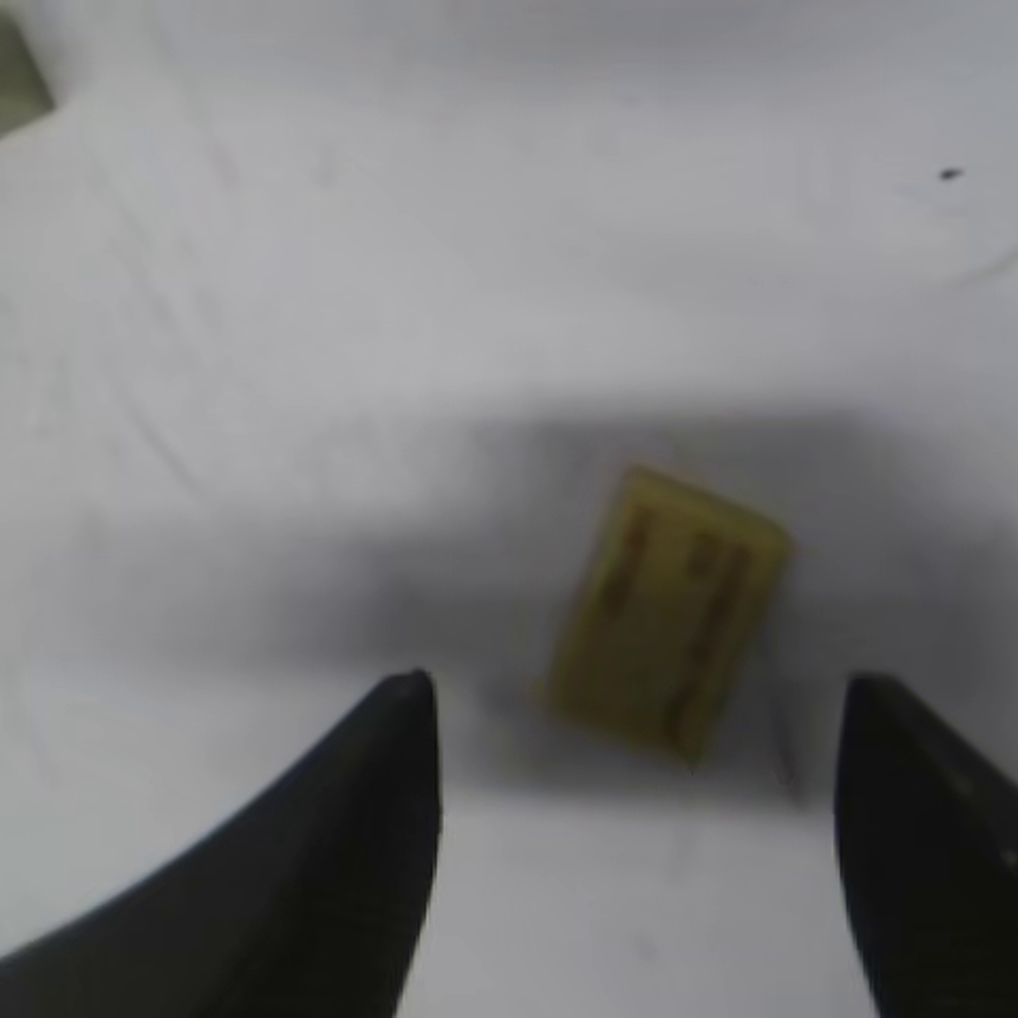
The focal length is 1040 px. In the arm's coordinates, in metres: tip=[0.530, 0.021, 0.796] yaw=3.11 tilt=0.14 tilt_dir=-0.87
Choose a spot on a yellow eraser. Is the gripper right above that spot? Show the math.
Yellow eraser: pixel (671, 613)
Where the gripper would land: (647, 697)
Gap right in the image: about 0.004 m
Gap up in the image: about 0.012 m
Image right, in the arm's axes = (cos(yaw), sin(yaw)) = (cos(3.11), sin(3.11)) = (-1.000, 0.032)
Image up, in the arm's axes = (-sin(yaw), cos(yaw)) = (-0.032, -1.000)
Move = gap right * image right + gap up * image up = 0.004 * (-1.000, 0.032) + 0.012 * (-0.032, -1.000) = (-0.004, -0.012) m
New position = tip + move = (0.530, 0.021) + (-0.004, -0.012) = (0.526, 0.009) m
Length of the move = sqrt((-0.004)^2 + (-0.012)^2) = 0.013 m
Lined up (within 0.02 m)? 0.013 < 0.02, so yes
